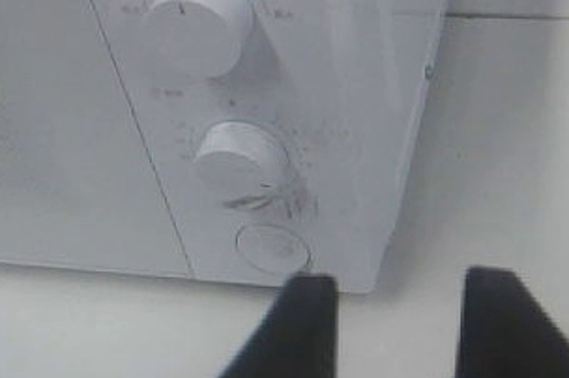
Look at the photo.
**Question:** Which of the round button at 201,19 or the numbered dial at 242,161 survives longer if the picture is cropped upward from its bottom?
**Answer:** the round button

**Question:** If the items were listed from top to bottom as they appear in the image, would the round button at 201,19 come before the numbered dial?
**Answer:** yes

